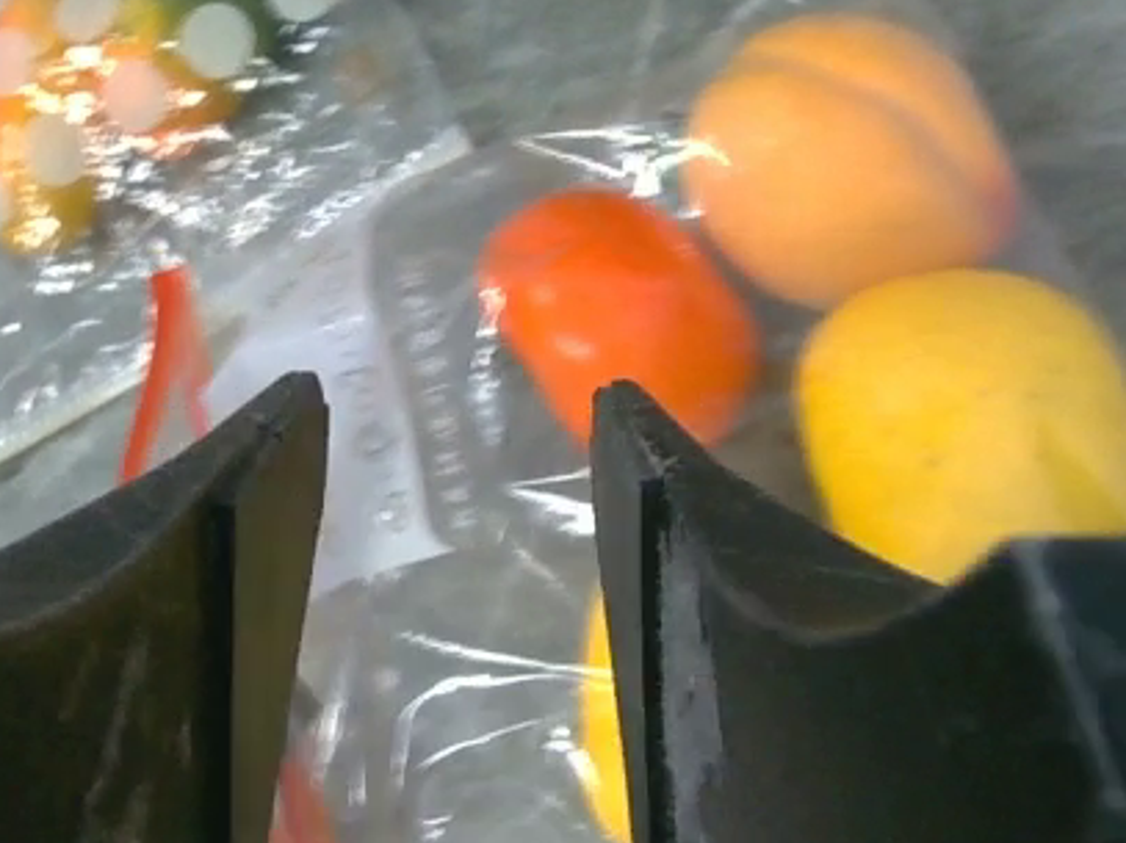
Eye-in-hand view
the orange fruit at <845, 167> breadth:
76 mm.
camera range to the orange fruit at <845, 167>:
266 mm.
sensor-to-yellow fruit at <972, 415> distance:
225 mm.
